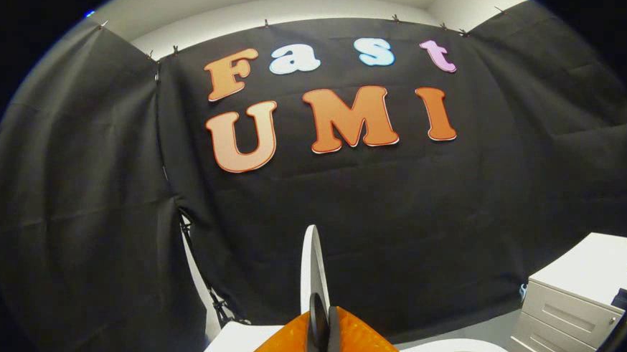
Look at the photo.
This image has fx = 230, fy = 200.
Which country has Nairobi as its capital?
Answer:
Kenya
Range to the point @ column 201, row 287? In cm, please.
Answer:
about 106.1 centimeters
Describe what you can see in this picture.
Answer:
A wide-angle view shows a black curtain decorated with large colourful cut-out letters, with orange gripper parts at the bottom and white drawers at the lower right.
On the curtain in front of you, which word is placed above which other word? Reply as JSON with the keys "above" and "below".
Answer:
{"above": "Fast", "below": "UMI"}
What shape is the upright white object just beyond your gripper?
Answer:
It looks like a thin, tall, narrow shape that tapers to a rounded point at the top.
